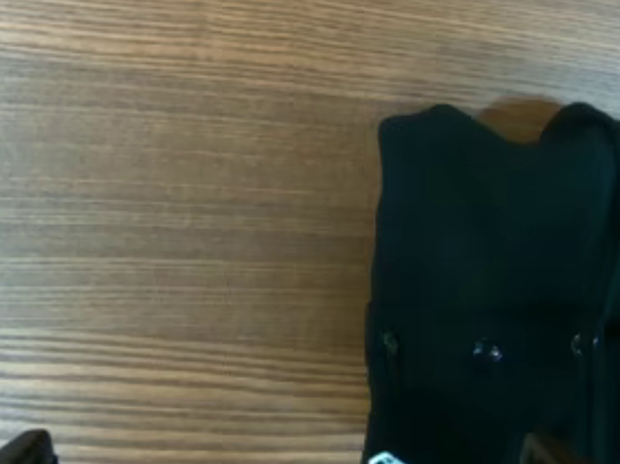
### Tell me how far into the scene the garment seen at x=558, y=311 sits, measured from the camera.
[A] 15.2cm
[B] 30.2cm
[B]

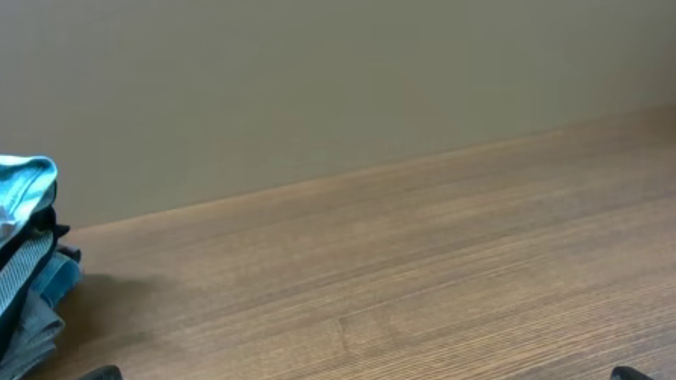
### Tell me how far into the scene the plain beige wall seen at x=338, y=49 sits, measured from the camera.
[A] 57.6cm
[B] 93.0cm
[A]

